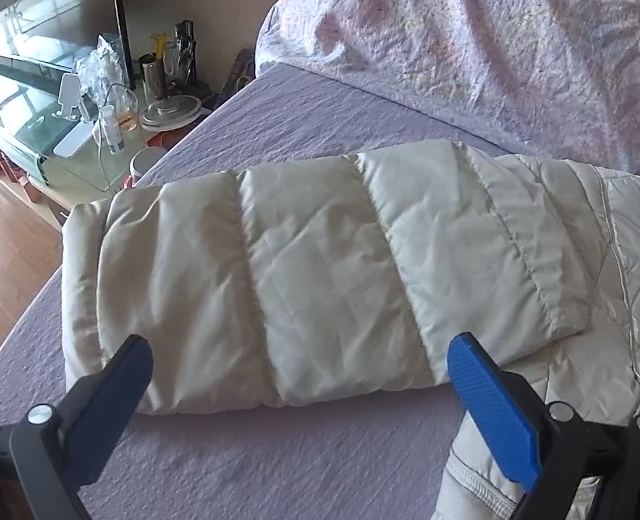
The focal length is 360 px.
the rumpled floral duvet at [507, 6] to the cream quilted puffer jacket at [304, 267] straight line = 35.2 centimeters.
the cream quilted puffer jacket at [304, 267] camera range = 21.1 centimeters.
further back: the rumpled floral duvet at [507, 6] or the purple bed sheet at [274, 488] = The rumpled floral duvet.
